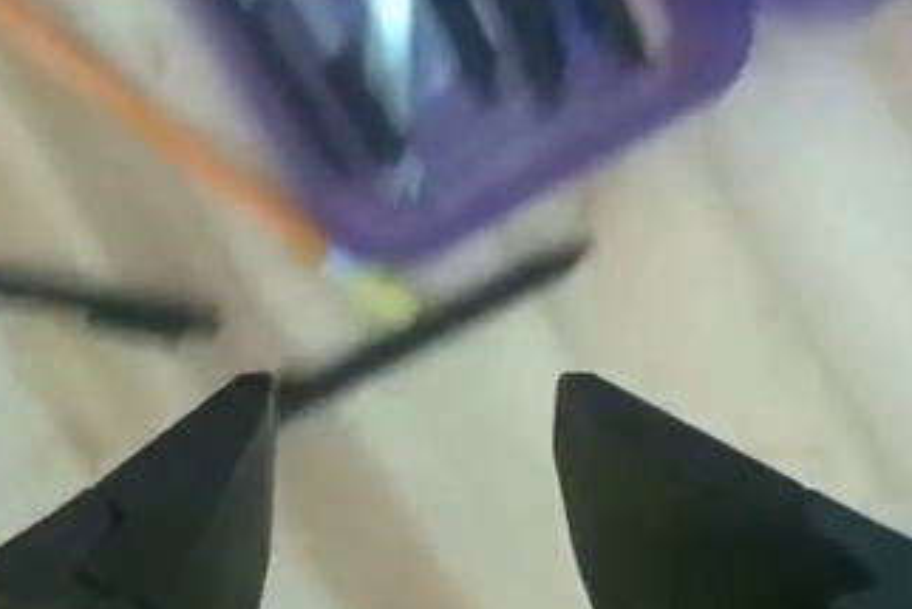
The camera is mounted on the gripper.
**Question:** Am I, at my fingertips, closer than 0.1 m to the black pen at column 431, row 327? Reply YES or NO.
**Answer:** NO.

**Question:** You're trying to reach the orange pencil at column 114, row 106. Move left or right?
**Answer:** Left.

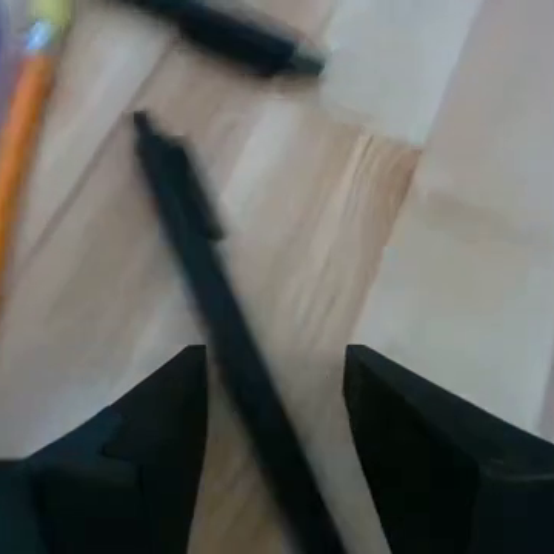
**Question:** Am I, at my fingertips, closer than 0.0087 m to the slim matt black pen at column 219, row 308? Reply YES or NO.
**Answer:** NO.

